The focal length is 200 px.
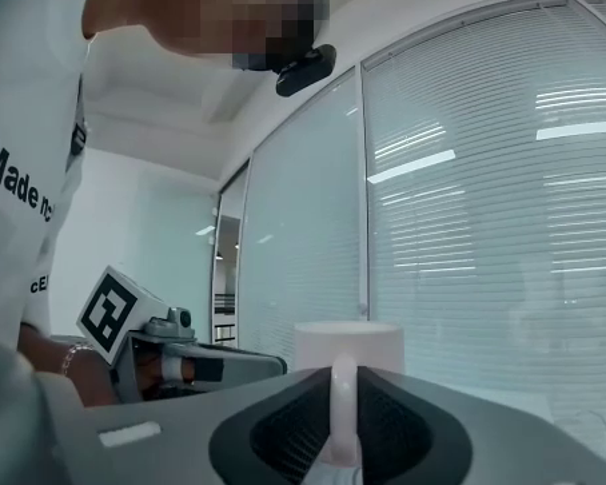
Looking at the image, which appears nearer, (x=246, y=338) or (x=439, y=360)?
(x=439, y=360)

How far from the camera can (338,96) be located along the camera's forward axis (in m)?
1.058

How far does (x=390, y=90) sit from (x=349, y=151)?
351 mm

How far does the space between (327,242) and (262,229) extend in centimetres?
72.0

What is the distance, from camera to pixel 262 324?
4.083ft

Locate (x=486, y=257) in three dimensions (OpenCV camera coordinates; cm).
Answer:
(45.2, 2.2, 37.2)

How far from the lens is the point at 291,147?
133.7 cm

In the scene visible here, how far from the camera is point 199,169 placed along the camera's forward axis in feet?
9.140

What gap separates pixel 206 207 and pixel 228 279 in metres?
0.996

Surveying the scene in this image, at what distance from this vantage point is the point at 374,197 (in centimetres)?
70.2

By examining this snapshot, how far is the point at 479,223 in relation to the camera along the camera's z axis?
403 mm

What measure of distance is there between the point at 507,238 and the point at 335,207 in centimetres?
64.1

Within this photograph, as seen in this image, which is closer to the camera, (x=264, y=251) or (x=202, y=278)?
(x=264, y=251)

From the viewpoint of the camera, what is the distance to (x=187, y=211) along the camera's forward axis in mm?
2570

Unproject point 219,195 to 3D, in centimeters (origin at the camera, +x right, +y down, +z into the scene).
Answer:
(-115.6, -65.1, 281.4)

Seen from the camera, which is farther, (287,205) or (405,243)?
(287,205)

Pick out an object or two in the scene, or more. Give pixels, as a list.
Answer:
- cup [349, 342]
- handle [345, 417]

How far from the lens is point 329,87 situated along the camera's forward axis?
1172mm
